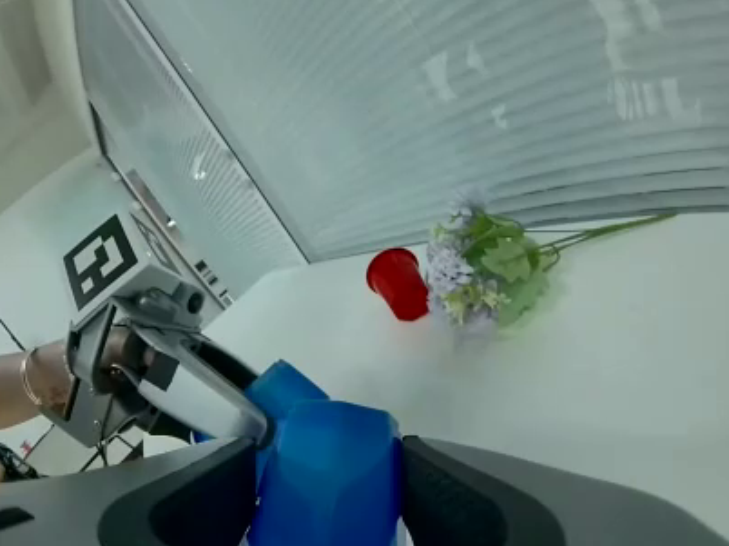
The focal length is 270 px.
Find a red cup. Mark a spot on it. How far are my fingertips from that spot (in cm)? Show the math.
Where the fingertips would meet: pixel (316, 430), depth ≈ 10.7 cm
Red cup: pixel (394, 273), depth ≈ 32.1 cm
Ahead = object depth − fingertip depth = 32.1 − 10.7 = 21.4 cm
Right of the fingertips ≈ 8.0 cm
Down from the fingertips ≈ -8.7 cm
Total distance = √(ahead² + right² + down²) = √(21.4² + 8.0² + (-8.7)²) = 24.4 cm
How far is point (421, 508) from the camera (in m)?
0.071
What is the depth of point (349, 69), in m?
0.337
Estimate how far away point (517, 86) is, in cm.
22.8
